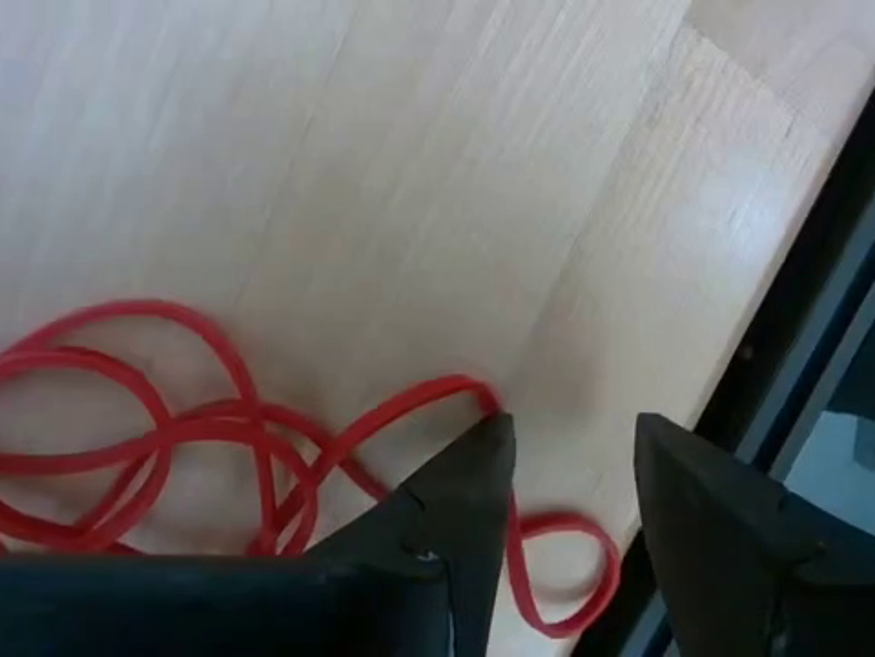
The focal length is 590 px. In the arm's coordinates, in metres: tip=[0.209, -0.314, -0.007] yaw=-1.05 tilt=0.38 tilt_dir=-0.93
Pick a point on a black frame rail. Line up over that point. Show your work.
Black frame rail: at (859, 239)
Going straight down, the gripper lands at: (548, 431)
Offset right in the image ≈ 0.065 m
Offset up in the image ≈ 0.033 m
Image right, in the arm's axes = (cos(yaw), sin(yaw)) = (cos(-1.05), sin(-1.05)) = (0.498, -0.867)
Image up, in the arm's axes = (-sin(yaw), cos(yaw)) = (0.867, 0.498)
Move = offset right * image right + offset up * image up = 0.065 * (0.498, -0.867) + 0.033 * (0.867, 0.498) = (0.061, -0.040) m
New position = tip + move = (0.209, -0.314) + (0.061, -0.040) = (0.270, -0.354) m
Distance to move = sqrt(0.061^2 + (-0.040)^2) = 0.073 m
Already lined up (within 0.02 m)? 0.073 >= 0.02, so no
